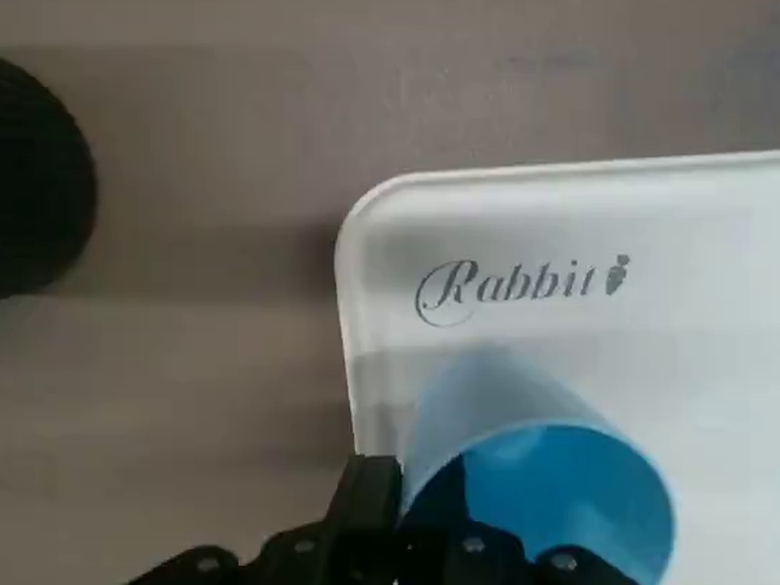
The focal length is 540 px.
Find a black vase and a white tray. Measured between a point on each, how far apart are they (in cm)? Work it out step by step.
Black vase: at (46, 180), depth ≈ 18.5 cm
White tray: at (729, 353), depth ≈ 22.3 cm
Gap across the image ≈ 26.8 cm
Depth gap = 22.3 - 18.5 = 3.8 cm
Total distance = √(gap across the image² + depth gap²) = √(26.8² + 3.8²) = 27.1 cm
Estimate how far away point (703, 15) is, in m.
0.19
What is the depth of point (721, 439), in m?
0.23
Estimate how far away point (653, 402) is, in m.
0.23
